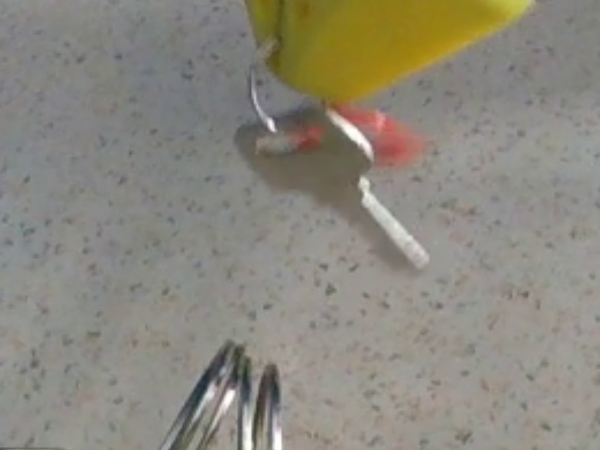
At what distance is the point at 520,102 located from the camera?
346mm

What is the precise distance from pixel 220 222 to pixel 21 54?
0.482ft

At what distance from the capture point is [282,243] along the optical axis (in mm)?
309

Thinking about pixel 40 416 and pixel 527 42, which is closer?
pixel 40 416

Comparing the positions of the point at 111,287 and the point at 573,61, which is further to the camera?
the point at 573,61

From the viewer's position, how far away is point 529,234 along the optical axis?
0.302 m

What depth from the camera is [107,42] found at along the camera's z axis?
1.299 ft

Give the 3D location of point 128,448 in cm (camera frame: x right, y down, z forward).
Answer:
(-5.1, 6.6, 26.2)

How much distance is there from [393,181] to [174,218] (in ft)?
0.260

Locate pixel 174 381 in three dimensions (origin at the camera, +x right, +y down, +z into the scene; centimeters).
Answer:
(-3.9, 4.8, 27.6)

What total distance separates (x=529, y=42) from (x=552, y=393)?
0.530 ft

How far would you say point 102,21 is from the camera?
1.337ft

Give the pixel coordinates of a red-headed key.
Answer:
(358,155)

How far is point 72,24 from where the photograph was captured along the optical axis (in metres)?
0.408

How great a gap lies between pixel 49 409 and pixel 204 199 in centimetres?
9.5

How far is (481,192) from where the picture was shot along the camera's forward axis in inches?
12.48

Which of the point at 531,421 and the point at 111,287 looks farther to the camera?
the point at 111,287

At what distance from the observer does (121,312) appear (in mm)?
295
